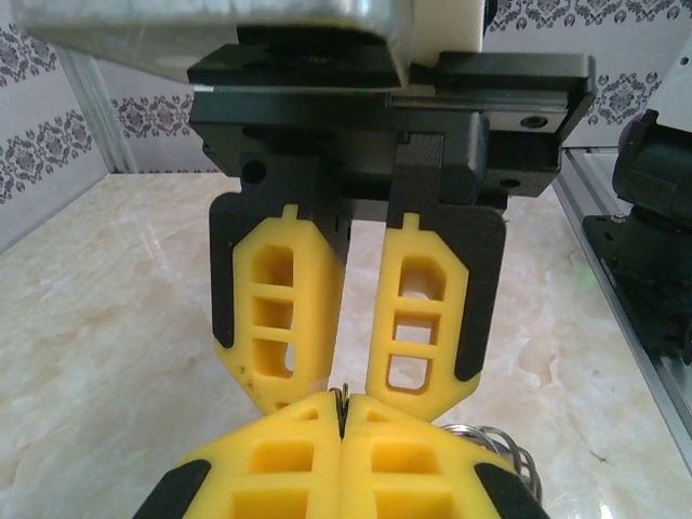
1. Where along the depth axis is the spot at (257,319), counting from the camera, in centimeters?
about 11 cm
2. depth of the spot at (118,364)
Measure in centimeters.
about 37 cm
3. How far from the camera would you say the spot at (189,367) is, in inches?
about 14 in
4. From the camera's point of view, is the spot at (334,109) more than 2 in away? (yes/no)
yes
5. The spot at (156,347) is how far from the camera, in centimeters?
about 39 cm
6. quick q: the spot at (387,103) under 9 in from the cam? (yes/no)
yes
